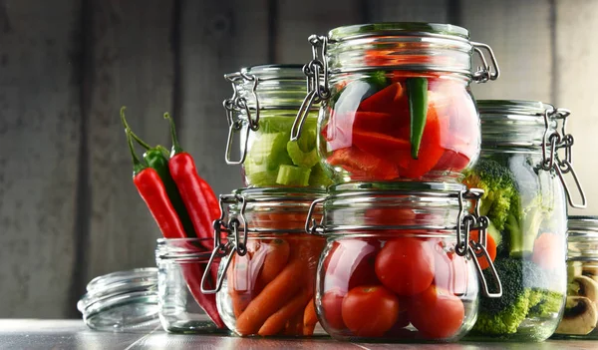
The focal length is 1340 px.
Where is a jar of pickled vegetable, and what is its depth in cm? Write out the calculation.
Pixel: (523, 216)
Opposite edges: (523, 101), (525, 340)
Size in pixels = √((525 − 523)² + (340 − 101)²) = 239 px
Actual size ≈ 15.6 cm
Distance from the camera = focal length × actual size ÷ size in pixels = 1340 × 15.6 ÷ 239 = 87.5 cm
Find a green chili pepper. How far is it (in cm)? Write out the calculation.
Pixel: (164, 175)
Opposite edges: (124, 107), (196, 235)
Size in pixels = √((196 − 124)² + (235 − 107)²) = 147 px
Actual size ≈ 11.3 cm
Distance from the camera = focal length × actual size ÷ size in pixels = 1340 × 11.3 ÷ 147 = 103.0 cm
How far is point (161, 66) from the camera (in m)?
1.324
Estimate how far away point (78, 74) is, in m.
1.328
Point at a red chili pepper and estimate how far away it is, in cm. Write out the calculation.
Pixel: (198, 216)
Opposite edges: (166, 113), (218, 326)
Size in pixels = √((218 − 166)² + (326 − 113)²) = 219 px
Actual size ≈ 16.5 cm
Distance from the camera = focal length × actual size ÷ size in pixels = 1340 × 16.5 ÷ 219 = 101.0 cm
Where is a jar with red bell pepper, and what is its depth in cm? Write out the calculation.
Pixel: (397, 101)
Opposite edges: (299, 111), (496, 77)
Size in pixels = √((496 − 299)² + (111 − 77)²) = 200 px
Actual size ≈ 12.4 cm
Distance from the camera = focal length × actual size ÷ size in pixels = 1340 × 12.4 ÷ 200 = 83.1 cm
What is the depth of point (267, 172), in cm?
90.0
